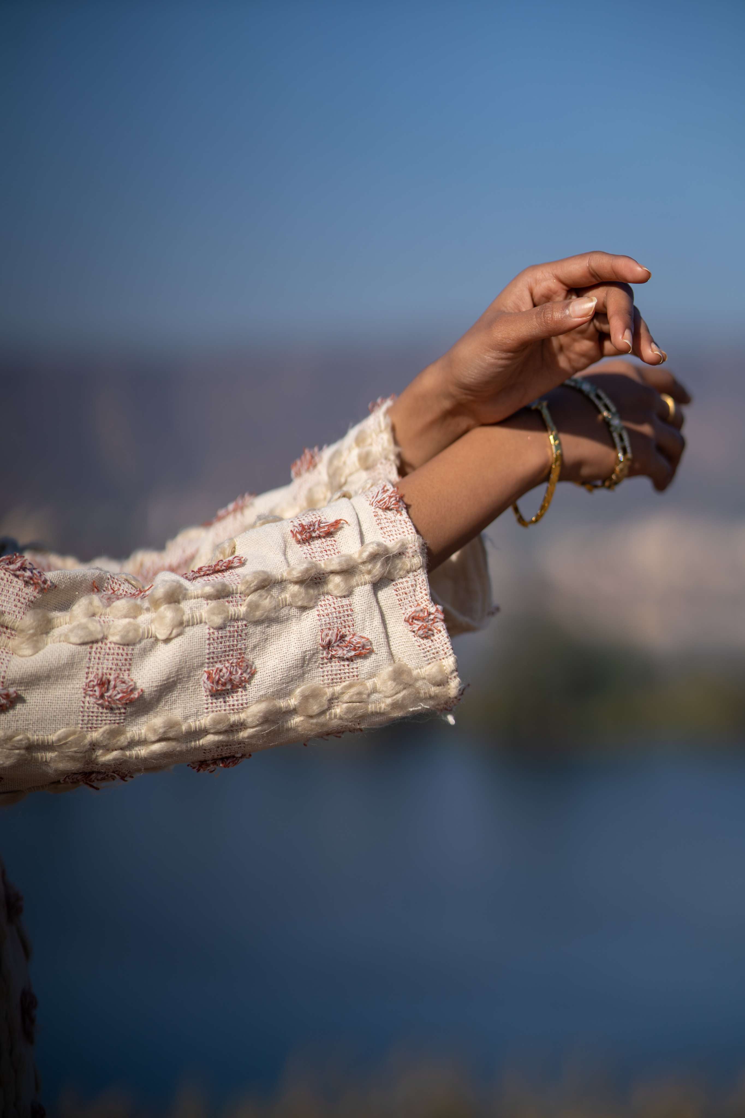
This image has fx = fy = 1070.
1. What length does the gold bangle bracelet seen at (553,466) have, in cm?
7.0 centimetres
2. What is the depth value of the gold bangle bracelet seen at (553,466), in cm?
61.0 centimetres
